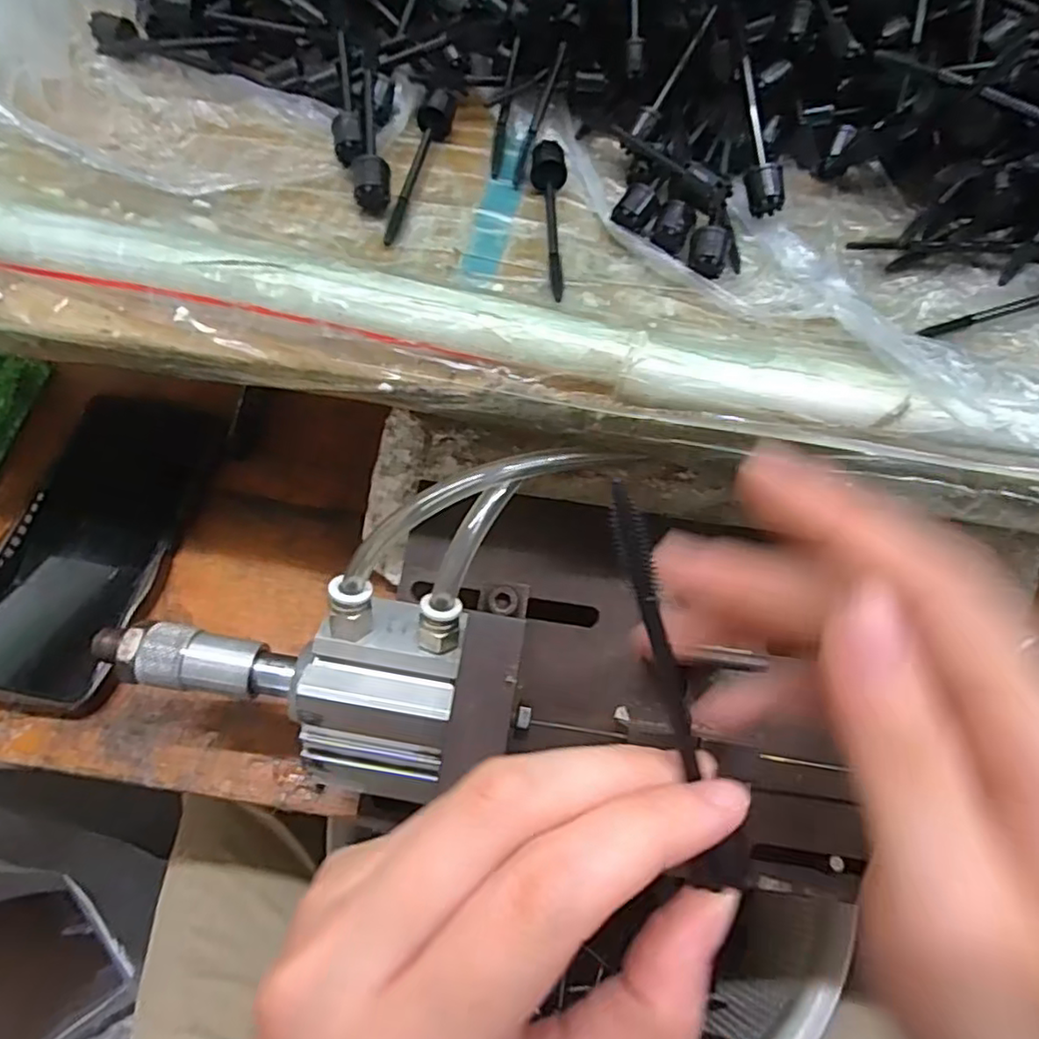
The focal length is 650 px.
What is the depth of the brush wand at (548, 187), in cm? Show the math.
Edges: (553, 139), (553, 299)
Real size ~ 6.3 cm
Size in the image = 299 - 139 = 160 px
Depth = focal length * real size / size in the image = 650 * 6.3 / 160 = 25.6 cm
